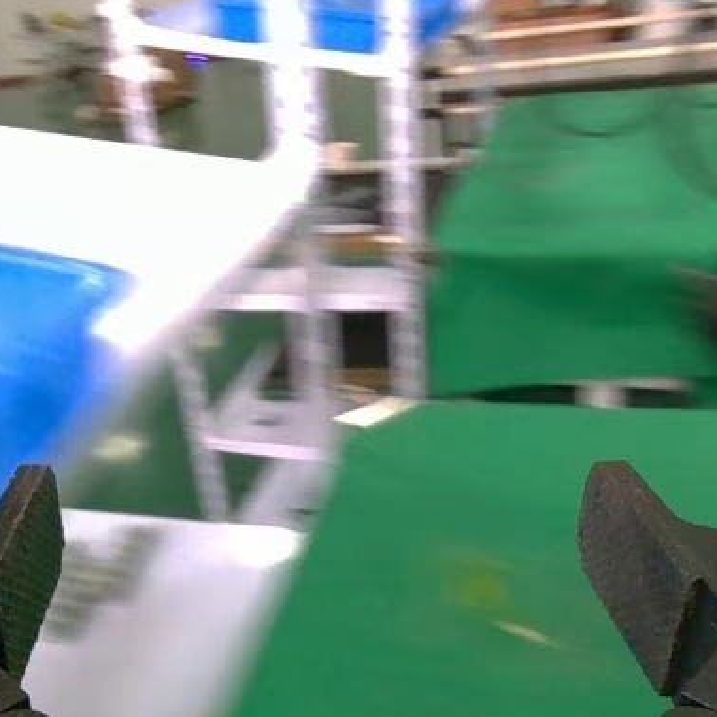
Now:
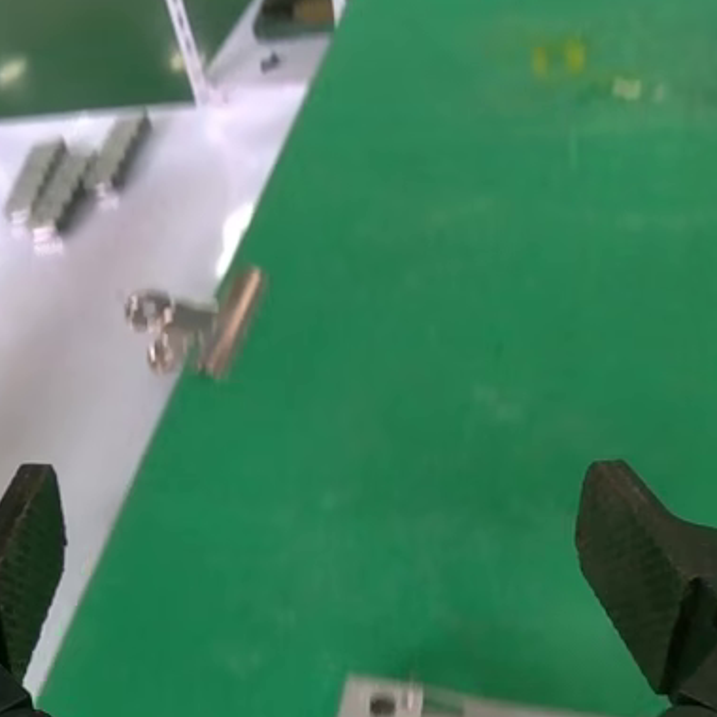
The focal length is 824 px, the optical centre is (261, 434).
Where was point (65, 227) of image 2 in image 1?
[70, 633]
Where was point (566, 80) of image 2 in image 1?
[485, 616]
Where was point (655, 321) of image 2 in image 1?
out of view
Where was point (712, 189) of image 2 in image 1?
out of view
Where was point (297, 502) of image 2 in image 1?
out of view
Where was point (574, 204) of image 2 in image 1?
out of view
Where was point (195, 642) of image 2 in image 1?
out of view
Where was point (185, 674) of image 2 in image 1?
out of view
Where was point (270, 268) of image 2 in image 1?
out of view
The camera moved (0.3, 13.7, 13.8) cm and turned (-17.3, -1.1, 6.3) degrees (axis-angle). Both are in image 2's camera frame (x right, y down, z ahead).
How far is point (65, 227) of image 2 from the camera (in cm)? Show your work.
In image 1: (70, 633)
Lens distortion: small
Corrected for the turn = (70, 633) rotated by (17.3, 1.1, -6.3) degrees = (101, 399)
Shift in y = 399 - 227 = 172 px
Pixels from centre = 399 - 434 = -35 px
Depth = (focal length · move down - pixels from centre · move ahead) / shift = (824 · 13.7 - (-35) · 13.8) / 172 = (11288.8 - (-483)) / 172 = 11771.8 / 172 = 68.4 cm
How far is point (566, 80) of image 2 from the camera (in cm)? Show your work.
In image 1: (485, 616)
Lens distortion: small
Corrected for the turn = (485, 616) rotated by (17.3, 1.1, -6.3) degrees = (503, 339)
Shift in y = 339 - 80 = 259 px
Pixels from centre = 339 - 434 = -95 px
Depth = (focal length · move down - pixels from centre · move ahead) / shift = (824 · 13.7 - (-95) · 13.8) / 259 = (11288.8 - (-1311)) / 259 = 12599.8 / 259 = 48.6 cm
